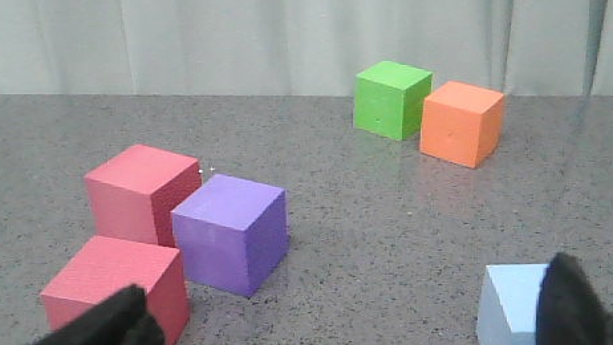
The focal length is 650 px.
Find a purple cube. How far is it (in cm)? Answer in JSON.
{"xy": [228, 227], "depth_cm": 44.3}
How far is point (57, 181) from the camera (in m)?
0.604
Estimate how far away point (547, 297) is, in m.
0.106
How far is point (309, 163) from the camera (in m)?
0.641
